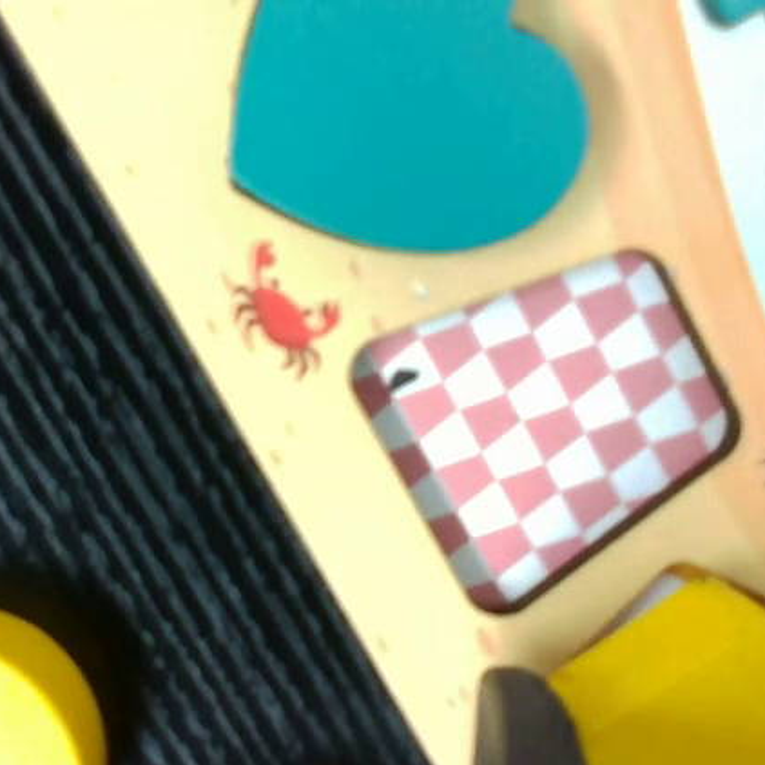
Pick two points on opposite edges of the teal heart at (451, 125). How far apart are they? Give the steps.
True span ≈ 3.4 cm
Edges: (236, 125), (586, 125)
Span in pixels = 586 − 236 = 350 px
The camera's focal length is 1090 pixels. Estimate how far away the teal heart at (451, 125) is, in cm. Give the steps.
Distance from the camera = focal length × true span ÷ span in pixels = 1090 × 3.4 ÷ 350 = 10.6 cm
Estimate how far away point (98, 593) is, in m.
0.128
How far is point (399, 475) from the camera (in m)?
0.120
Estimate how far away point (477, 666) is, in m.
0.122
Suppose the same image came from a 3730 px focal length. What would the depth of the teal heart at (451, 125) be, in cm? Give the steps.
Distance from the camera = focal length × true span ÷ span in pixels = 3730 × 3.4 ÷ 350 = 36.2 cm
